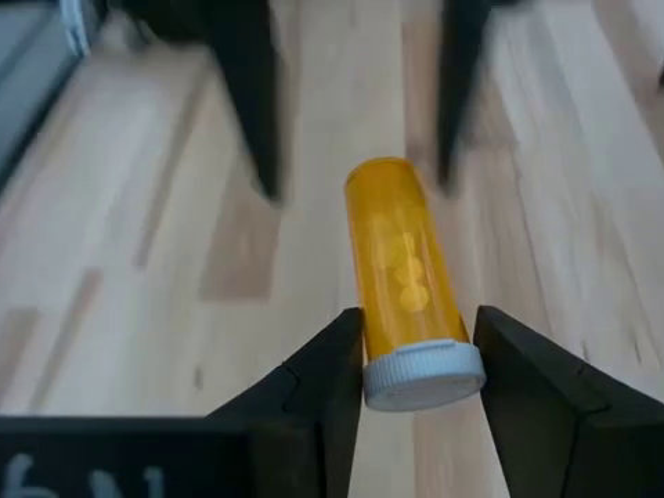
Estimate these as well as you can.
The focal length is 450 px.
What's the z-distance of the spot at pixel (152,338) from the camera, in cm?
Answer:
28.3 centimetres.
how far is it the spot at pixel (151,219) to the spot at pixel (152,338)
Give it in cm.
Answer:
9.6 centimetres.
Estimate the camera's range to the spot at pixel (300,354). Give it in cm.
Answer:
8.0 centimetres.
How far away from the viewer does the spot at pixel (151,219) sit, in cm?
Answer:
33.9 centimetres.
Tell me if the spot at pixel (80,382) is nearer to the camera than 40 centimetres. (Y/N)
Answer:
Y.
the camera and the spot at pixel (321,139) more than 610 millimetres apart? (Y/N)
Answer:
N.
